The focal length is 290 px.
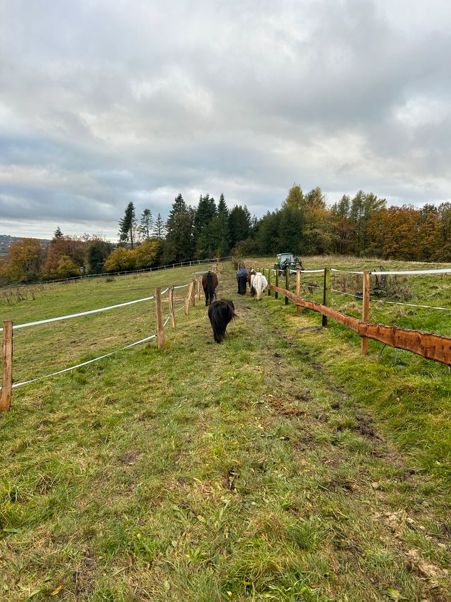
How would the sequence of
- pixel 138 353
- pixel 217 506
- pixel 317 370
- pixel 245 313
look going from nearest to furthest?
pixel 217 506 → pixel 317 370 → pixel 138 353 → pixel 245 313

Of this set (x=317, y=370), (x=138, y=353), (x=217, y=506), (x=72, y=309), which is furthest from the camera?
(x=72, y=309)

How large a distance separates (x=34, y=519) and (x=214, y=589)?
1.42 metres

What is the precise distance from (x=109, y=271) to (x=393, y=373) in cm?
5102

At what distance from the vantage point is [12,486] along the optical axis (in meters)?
2.33

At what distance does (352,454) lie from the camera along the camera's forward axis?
8.36 ft

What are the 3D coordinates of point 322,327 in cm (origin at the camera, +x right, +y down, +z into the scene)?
(217, 60, 640)

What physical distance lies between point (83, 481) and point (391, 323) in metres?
5.54

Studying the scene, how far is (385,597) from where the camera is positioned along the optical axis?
145 cm

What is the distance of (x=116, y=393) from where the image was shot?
4121 millimetres

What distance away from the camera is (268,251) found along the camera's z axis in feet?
137

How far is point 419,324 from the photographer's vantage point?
525cm

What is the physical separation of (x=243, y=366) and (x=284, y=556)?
3.11 m

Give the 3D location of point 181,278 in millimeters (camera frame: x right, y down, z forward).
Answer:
(-4079, -2112, 26328)

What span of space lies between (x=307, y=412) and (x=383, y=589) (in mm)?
1804

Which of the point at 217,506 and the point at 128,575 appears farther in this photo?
the point at 217,506

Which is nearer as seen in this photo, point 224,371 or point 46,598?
point 46,598

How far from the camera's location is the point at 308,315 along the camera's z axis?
25.7 ft

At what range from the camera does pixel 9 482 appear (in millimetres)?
2395

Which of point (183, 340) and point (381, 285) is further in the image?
point (381, 285)

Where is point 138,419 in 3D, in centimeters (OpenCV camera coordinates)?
(-103, 141, 338)

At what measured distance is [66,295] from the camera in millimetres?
22625

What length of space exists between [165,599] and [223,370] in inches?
124
